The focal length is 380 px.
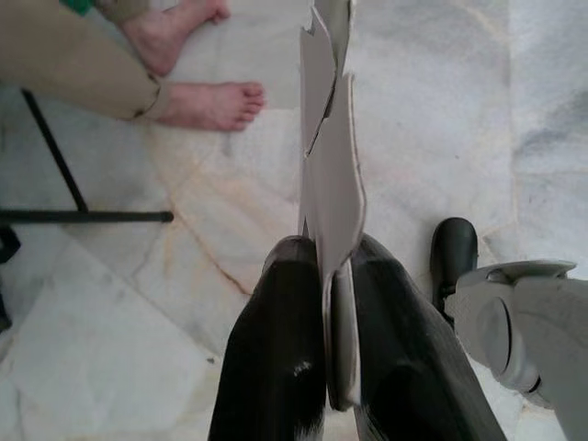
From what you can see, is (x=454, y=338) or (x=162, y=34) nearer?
(x=454, y=338)

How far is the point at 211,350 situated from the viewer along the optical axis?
2.255 feet

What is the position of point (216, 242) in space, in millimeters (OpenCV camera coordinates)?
(-152, 42, 709)

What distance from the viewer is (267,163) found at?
0.707 m

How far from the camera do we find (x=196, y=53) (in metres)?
0.767

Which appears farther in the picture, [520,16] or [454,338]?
[520,16]

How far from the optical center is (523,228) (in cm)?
61.4

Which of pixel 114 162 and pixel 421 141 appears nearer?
pixel 421 141

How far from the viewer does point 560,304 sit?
234mm

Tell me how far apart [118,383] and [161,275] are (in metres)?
0.225

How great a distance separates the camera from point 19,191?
2.805 ft

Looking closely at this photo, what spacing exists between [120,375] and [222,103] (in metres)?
0.558

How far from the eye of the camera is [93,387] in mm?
731

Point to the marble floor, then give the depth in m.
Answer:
(432, 110), 0.663 m

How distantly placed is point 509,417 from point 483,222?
31.7 centimetres

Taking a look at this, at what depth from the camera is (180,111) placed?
701mm

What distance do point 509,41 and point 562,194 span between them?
0.285 metres

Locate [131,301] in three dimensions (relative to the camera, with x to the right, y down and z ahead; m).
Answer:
(-0.325, 0.161, 0.733)
